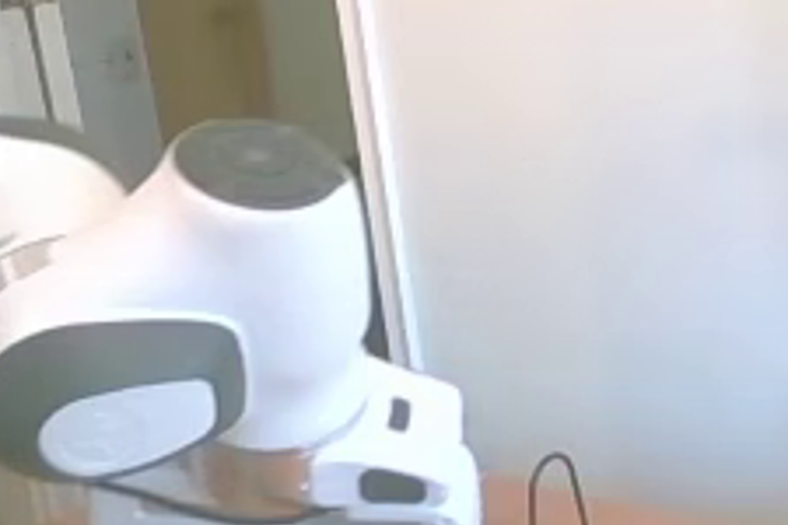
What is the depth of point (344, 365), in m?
0.600
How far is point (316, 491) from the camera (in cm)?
62.9
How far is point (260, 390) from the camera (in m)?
0.584
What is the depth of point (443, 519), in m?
0.661
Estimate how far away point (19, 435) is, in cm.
53.3
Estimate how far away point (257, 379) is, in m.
0.577
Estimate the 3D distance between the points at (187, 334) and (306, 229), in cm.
6.2
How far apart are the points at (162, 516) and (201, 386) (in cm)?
16.1
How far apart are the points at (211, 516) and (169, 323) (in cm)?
17.5
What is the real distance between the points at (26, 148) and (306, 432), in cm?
17.6
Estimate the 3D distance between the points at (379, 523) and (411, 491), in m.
0.051
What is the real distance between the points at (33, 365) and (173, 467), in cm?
15.3
